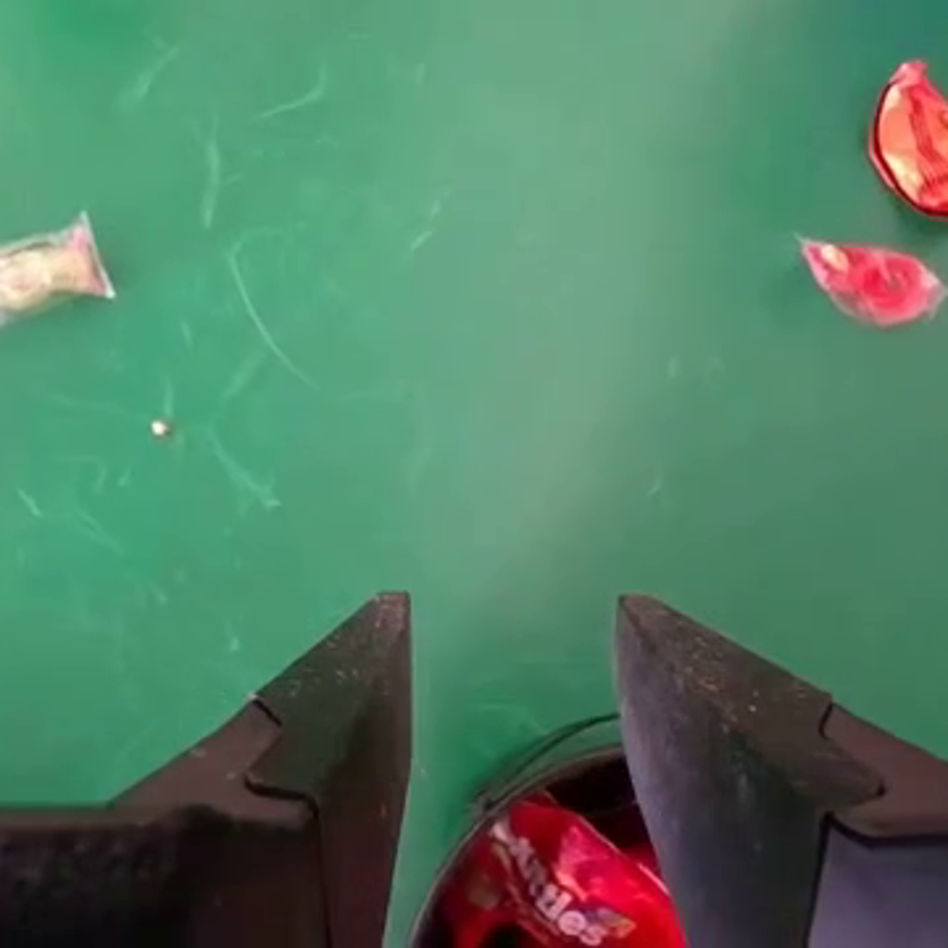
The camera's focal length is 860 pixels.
### For a straight-on approach to the black basket at (551, 883), what lateral and vertical repositioning does the gripper need first?
(A) right: 2.7 cm and down: 17.1 cm
(B) right: 2.7 cm and up: 17.1 cm
(C) left: 2.7 cm and down: 17.1 cm
(D) left: 2.7 cm and up: 17.1 cm
A

### By how much should the gripper move forward to bring its tips level with the black basket at (551, 883)?
(A) 6.8 cm
(B) 3.6 cm
(C) 12.9 cm
(D) 24.5 cm
C

